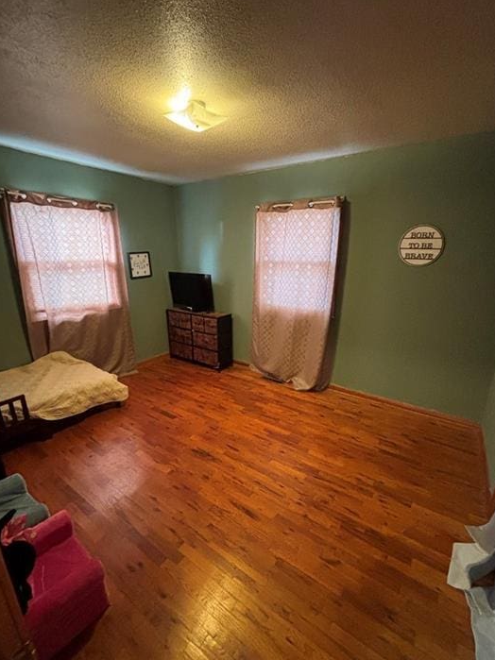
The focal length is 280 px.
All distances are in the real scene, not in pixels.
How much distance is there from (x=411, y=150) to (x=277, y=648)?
133 inches

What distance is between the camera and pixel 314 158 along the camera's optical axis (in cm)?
284

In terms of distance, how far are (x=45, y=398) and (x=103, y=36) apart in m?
2.46

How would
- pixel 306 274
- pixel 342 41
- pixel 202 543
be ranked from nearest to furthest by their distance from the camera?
pixel 342 41, pixel 202 543, pixel 306 274

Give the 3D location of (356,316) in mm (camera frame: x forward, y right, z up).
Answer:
(2967, 1164, 132)

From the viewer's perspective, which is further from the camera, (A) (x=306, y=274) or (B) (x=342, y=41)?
(A) (x=306, y=274)

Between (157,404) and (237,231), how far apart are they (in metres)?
2.30

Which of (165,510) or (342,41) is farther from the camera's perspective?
(165,510)

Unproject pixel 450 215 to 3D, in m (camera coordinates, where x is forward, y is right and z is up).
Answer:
(2.36, 1.70, 0.95)

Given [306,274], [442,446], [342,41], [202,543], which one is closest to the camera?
[342,41]

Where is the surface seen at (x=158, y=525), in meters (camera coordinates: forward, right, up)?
(1.62, -0.53, -1.17)

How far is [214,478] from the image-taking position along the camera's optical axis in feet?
6.48

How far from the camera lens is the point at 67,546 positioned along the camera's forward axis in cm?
125

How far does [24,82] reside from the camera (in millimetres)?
1559

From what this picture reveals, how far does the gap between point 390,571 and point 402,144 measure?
3.08 m

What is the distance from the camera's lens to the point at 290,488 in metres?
1.88

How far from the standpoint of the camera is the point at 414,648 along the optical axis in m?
1.09

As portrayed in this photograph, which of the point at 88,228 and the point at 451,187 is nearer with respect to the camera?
the point at 451,187

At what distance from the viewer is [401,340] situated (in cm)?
275

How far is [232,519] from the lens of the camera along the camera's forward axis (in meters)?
1.66

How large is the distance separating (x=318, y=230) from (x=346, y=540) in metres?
2.62

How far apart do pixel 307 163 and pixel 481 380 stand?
2.65 metres

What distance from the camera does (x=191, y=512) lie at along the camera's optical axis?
5.59 feet
